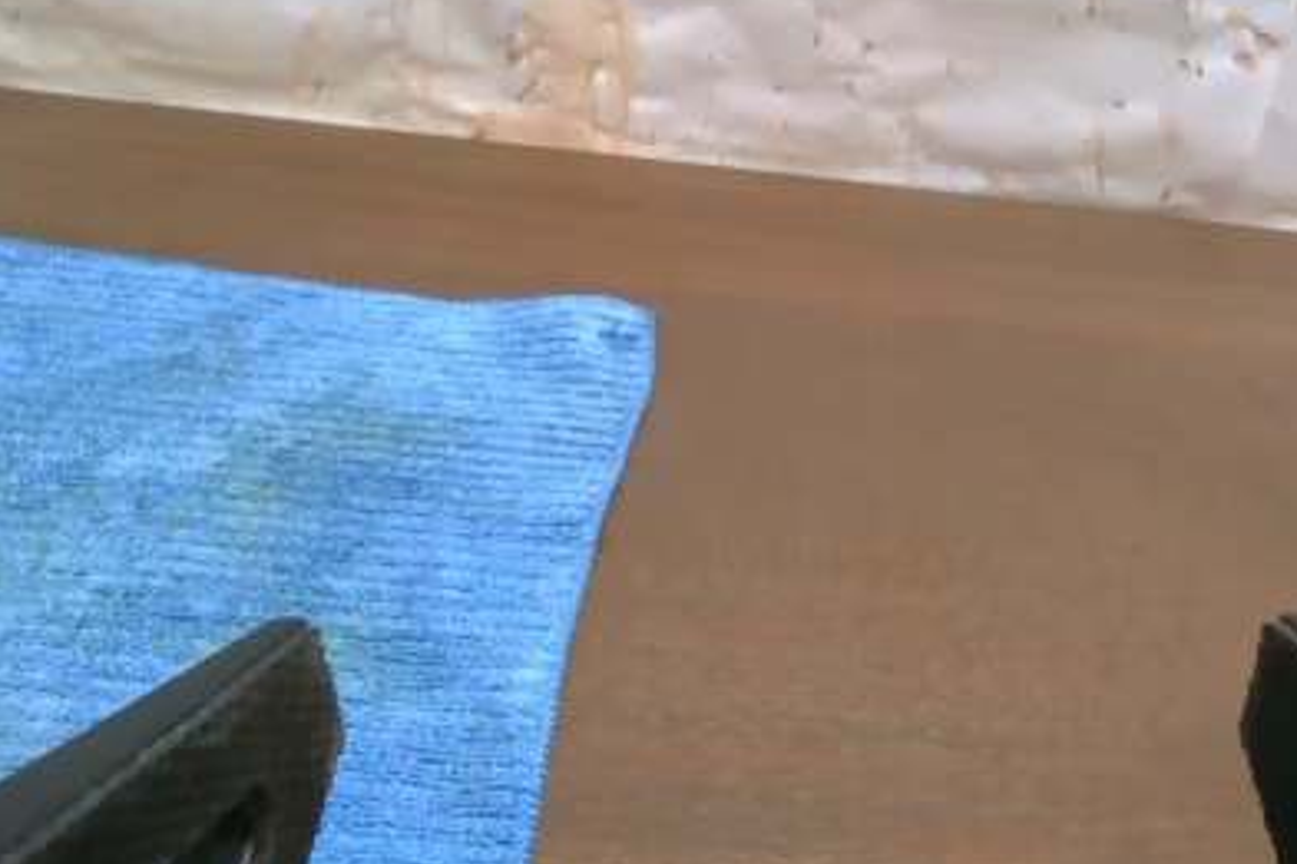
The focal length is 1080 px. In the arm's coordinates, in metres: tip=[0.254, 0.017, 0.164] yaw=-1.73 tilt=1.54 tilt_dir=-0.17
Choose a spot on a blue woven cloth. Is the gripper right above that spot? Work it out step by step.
Blue woven cloth: at (114, 455)
Where the gripper would land: below the image
Gap right in the image ≈ -0.209 m
Gap up in the image ≈ 0.202 m
Image right, in the arm's axes = (cos(yaw), sin(yaw)) = (cos(-1.73), sin(-1.73)) = (-0.159, -0.987)
Image up, in the arm's axes = (-sin(yaw), cos(yaw)) = (0.987, -0.159)
Move = gap right × image right + gap up × image up = -0.209 × (-0.159, -0.987) + 0.202 × (0.987, -0.159) = (0.233, 0.174) m
Goal = tip + move = (0.254, 0.017) + (0.233, 0.174) = (0.487, 0.191) m
Distance to move = √(0.233² + 0.174²) = 0.291 m
Lined up (within 0.02 m)? 0.291 ≥ 0.02, so no
